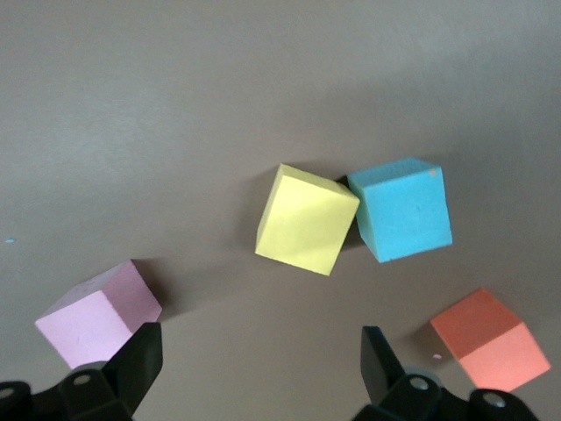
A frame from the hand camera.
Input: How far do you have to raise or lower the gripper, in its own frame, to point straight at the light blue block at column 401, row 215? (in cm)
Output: up 5 centimetres
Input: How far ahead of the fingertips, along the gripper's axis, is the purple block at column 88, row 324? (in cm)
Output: 10 centimetres
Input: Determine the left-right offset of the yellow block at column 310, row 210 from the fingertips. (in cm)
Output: right 3 centimetres
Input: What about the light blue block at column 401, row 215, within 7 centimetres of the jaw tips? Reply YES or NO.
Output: NO
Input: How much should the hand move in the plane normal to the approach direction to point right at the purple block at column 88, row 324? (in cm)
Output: left 14 centimetres / down 3 centimetres
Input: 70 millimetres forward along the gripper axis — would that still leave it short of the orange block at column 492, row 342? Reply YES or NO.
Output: YES
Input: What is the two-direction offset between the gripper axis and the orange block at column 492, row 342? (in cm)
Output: right 19 centimetres / down 6 centimetres
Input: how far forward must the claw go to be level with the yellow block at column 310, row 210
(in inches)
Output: 3 inches
